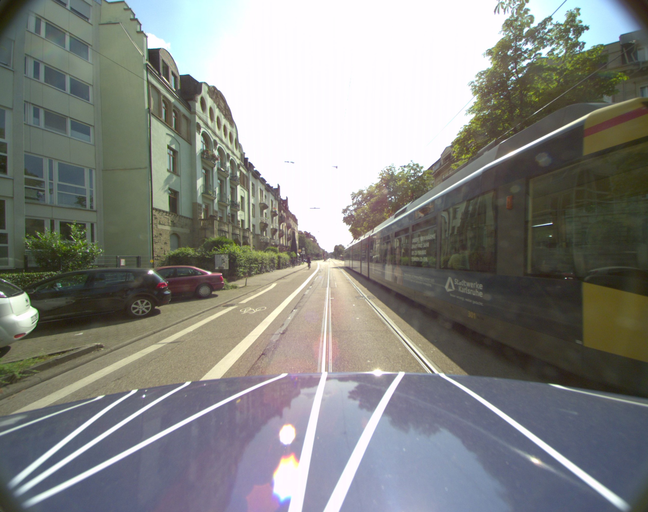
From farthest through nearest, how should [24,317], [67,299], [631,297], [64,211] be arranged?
[64,211], [67,299], [24,317], [631,297]

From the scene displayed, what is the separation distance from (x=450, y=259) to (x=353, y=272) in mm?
19634

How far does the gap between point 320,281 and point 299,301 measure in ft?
23.9

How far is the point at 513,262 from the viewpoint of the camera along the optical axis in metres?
3.28

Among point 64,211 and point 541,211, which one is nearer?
point 541,211

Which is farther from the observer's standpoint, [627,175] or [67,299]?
[67,299]

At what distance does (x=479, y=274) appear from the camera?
146 inches

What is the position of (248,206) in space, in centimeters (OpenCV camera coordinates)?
(-1201, -808, 3538)

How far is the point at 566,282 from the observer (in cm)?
245

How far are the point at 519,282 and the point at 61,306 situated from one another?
9.19 meters

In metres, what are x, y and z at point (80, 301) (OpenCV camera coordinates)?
(-6.09, 1.06, 5.65)

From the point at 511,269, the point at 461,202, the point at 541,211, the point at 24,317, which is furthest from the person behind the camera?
the point at 24,317

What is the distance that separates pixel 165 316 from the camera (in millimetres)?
7164

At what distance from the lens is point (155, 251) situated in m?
16.6

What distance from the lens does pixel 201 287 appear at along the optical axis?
33.0 ft

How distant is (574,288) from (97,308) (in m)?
9.27

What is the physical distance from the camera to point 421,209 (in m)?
6.40

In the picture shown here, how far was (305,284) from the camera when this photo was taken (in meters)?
15.0

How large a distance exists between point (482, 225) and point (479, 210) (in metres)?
1.83

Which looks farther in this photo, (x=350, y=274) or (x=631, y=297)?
(x=350, y=274)

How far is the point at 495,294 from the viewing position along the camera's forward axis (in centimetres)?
318

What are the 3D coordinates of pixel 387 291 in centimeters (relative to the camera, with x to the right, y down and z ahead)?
(300, 161, 1102)

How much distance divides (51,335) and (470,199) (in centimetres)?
982
